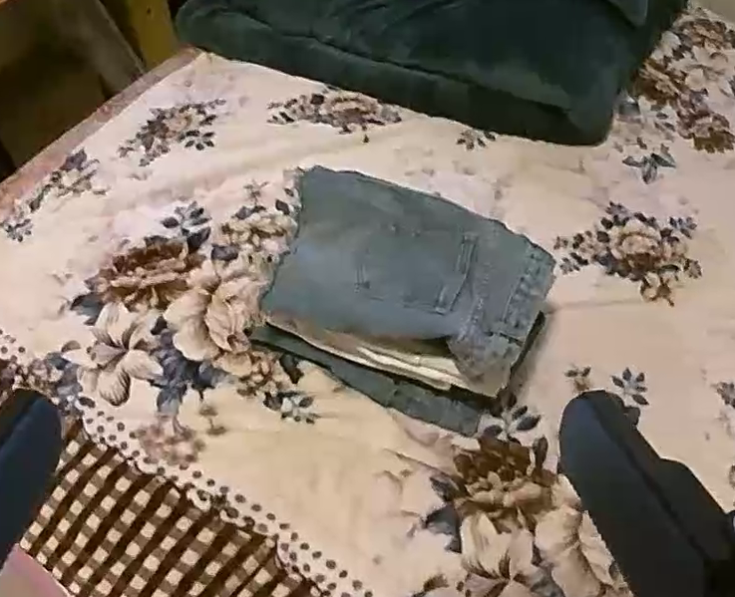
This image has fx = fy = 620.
the surface at <619, 89> camera distance (cm):
100.5
the surface at <548, 462> depth from viewpoint (cm):
70.9
far object the surface at <31, 185> vs the surface at <339, 317>:
surface at <31, 185>
farther from viewpoint the surface at <349, 492> vs the surface at <665, 154>:
surface at <665, 154>
depth at the surface at <102, 123> (cm):
110.6
the surface at <548, 462> → the surface at <339, 317> length (cm):
31.5
